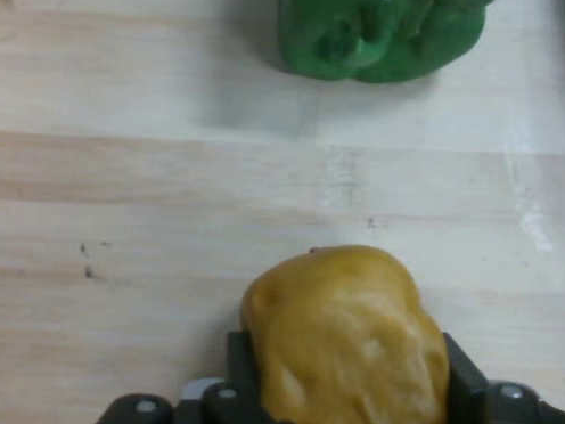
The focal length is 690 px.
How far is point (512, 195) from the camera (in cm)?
23.5
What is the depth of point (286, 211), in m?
0.23
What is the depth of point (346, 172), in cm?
23.7
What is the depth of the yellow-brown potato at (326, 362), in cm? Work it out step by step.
Physical size ≈ 4.3 cm
Edge pixels: (259, 367), (447, 354)
Size in pixels = √((447 − 259)² + (367 − 354)²) = 188 px
Distance from the camera = focal length × physical size / size in pixels = 690 × 4.3 / 188 = 15.8 cm
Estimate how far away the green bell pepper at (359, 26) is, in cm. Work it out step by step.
Physical size ≈ 6.3 cm
Edge pixels: (278, 26), (482, 26)
Size in pixels = 482 − 278 = 204 px
Distance from the camera = focal length × physical size / size in pixels = 690 × 6.3 / 204 = 21.3 cm
